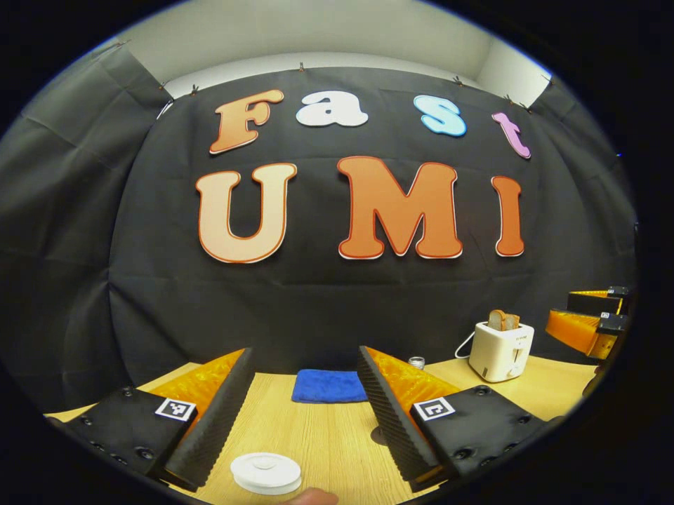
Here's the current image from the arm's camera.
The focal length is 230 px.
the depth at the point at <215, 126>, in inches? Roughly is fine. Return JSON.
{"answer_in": 23}

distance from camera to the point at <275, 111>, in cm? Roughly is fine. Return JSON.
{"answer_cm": 61}

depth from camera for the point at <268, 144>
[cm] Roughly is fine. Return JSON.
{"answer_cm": 61}

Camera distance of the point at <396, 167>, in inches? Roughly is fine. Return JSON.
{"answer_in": 24}

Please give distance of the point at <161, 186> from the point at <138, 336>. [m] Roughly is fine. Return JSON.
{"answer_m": 0.59}

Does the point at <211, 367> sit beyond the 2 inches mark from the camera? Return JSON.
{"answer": true}

